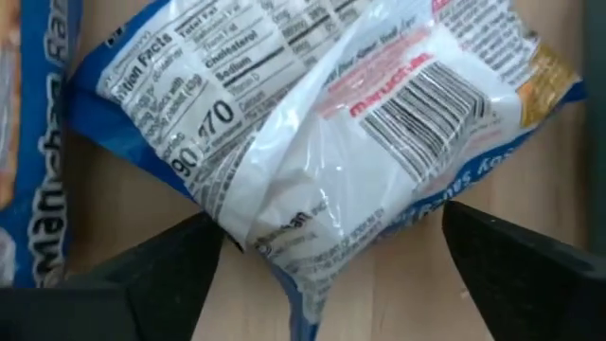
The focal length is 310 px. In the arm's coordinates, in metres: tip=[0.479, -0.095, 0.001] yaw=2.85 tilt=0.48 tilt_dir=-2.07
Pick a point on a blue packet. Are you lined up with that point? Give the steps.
Blue packet: at (39, 23)
Spot straight below the gripper: (332, 223)
Gap right in the picture ~ -0.082 m
Gap up in the picture ~ 0.053 m
Picture right, in the arm's axes = (cos(yaw), sin(yaw)) = (cos(2.85), sin(2.85)) = (-0.958, 0.287)
Picture up, in the arm's axes = (-sin(yaw), cos(yaw)) = (-0.287, -0.958)
Move = gap right * picture right + gap up * picture up = -0.082 * (-0.958, 0.287) + 0.053 * (-0.287, -0.958) = (0.063, -0.074) m
Target = tip + move = (0.479, -0.095) + (0.063, -0.074) = (0.542, -0.169) m
Length of the move = sqrt(0.063**2 + (-0.074)**2) = 0.097 m
Lined up (within 0.02 m)? 0.097 >= 0.02, so no
